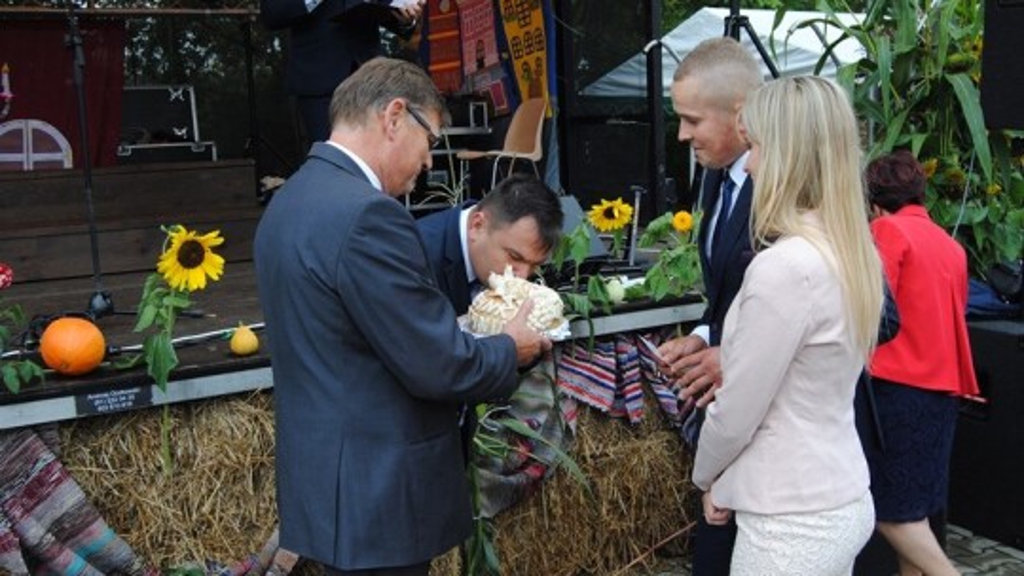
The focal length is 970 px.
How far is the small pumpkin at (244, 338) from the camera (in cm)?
297.9
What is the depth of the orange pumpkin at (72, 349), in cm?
268.4
